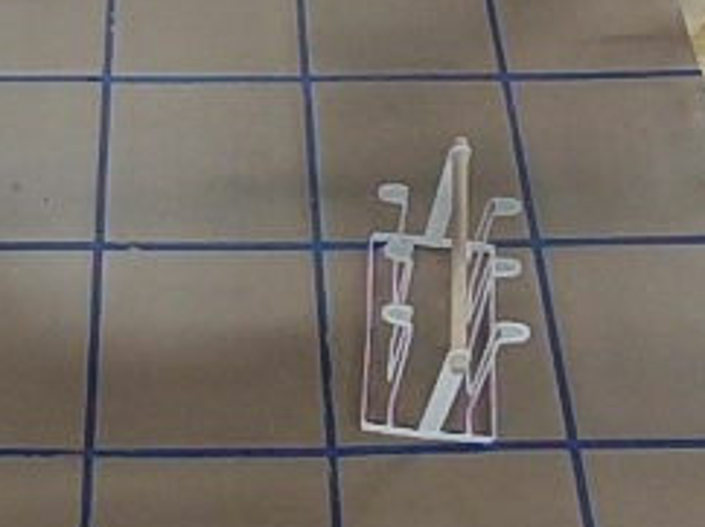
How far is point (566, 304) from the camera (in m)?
1.141
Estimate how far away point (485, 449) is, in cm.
105.8
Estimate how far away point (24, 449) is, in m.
1.063
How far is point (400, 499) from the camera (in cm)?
103.3
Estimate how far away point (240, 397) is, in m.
1.090
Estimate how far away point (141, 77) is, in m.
1.300
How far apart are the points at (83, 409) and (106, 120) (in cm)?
36.9
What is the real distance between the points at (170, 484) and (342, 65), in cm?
56.9
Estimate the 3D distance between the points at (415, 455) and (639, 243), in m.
0.365
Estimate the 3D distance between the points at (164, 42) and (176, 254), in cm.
30.8
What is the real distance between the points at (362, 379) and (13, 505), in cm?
36.9
